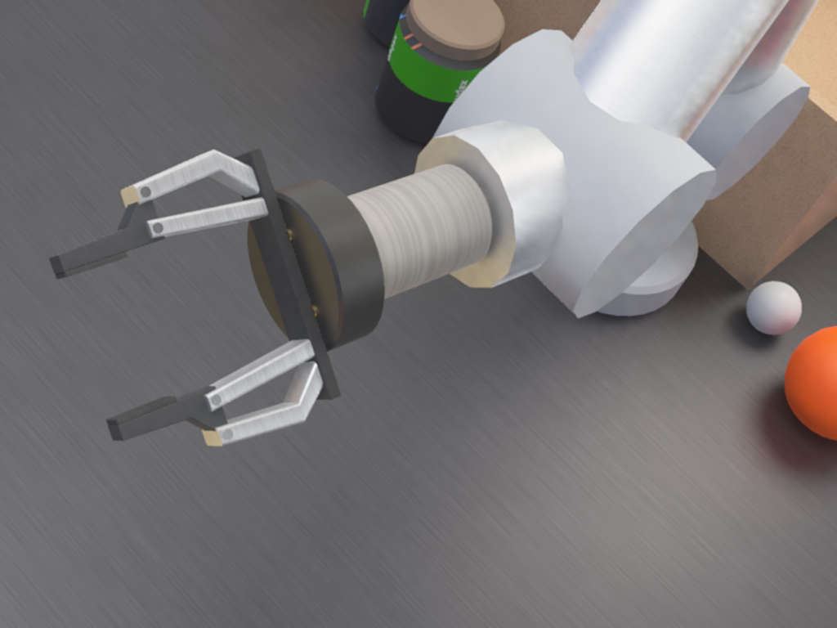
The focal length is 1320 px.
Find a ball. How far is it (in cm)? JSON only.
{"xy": [774, 307], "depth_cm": 96.9}
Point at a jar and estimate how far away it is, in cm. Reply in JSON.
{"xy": [435, 61], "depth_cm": 94.9}
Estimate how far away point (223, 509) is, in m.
0.800
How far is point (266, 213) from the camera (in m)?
0.555
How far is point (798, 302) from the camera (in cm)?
97.6
